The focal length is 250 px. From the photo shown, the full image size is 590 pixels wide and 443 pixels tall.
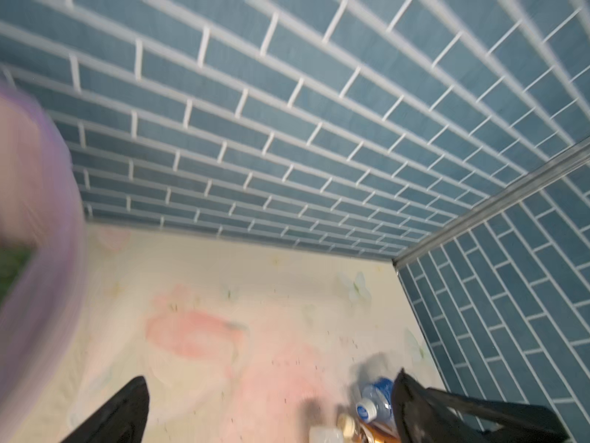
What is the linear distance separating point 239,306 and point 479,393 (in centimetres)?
68.0

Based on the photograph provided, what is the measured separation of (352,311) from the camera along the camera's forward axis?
641 mm

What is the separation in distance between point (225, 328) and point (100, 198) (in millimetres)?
314

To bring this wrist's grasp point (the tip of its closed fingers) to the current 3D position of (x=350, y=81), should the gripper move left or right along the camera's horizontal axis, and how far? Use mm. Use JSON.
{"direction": "right", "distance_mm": 84}

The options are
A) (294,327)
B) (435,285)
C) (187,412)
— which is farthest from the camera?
(435,285)

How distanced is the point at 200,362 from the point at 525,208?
82.0 centimetres

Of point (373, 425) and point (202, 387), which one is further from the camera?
point (373, 425)

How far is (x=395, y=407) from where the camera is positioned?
94mm

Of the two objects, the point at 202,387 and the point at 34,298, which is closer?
the point at 34,298

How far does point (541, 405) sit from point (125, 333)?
2.871 feet

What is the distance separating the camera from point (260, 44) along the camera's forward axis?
0.301m

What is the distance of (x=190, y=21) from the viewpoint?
0.268 meters

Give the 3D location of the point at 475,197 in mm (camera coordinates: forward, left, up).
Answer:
(705, -461, 53)

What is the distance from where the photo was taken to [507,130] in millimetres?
523

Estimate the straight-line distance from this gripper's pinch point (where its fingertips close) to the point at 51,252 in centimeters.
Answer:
12.1

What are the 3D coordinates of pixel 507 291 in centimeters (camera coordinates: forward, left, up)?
(67.8, -53.1, -16.7)

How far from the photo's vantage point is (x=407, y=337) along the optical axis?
0.703m

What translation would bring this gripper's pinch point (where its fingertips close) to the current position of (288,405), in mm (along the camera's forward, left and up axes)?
(336, 1, -251)

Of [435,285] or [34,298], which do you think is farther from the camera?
[435,285]

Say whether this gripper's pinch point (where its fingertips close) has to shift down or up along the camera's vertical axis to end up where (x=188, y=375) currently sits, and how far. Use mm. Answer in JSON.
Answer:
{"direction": "down", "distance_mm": 171}

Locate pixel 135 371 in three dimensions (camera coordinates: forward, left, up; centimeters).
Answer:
(32.8, 23.7, -20.7)

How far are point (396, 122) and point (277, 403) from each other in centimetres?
49.1

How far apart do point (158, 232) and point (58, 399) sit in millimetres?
276

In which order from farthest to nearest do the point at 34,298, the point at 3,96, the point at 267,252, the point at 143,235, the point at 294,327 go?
the point at 267,252, the point at 294,327, the point at 143,235, the point at 3,96, the point at 34,298

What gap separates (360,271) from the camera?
0.749 m

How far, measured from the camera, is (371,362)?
0.584 m

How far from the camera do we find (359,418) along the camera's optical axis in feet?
1.513
